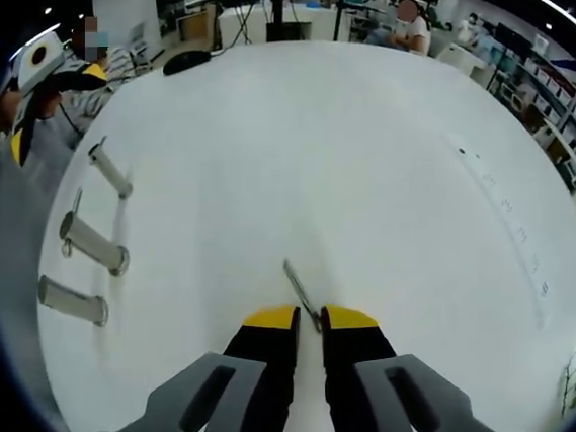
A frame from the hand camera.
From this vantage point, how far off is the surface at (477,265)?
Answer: 12.9 centimeters
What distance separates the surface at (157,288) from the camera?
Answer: 12.7 centimeters
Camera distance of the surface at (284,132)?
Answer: 20.7 centimeters
